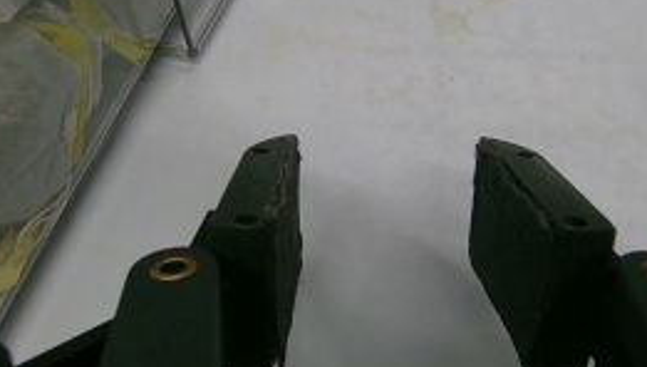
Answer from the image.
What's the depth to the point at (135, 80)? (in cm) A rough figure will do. It's about 14 cm away.
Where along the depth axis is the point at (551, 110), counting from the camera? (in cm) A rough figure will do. Estimated at 14 cm.
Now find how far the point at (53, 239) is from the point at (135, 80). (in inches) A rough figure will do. 2 in or so.
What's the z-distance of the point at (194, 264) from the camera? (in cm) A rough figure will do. 7 cm.
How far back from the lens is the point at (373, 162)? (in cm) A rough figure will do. It's 13 cm away.
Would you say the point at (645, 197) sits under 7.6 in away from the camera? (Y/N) Y
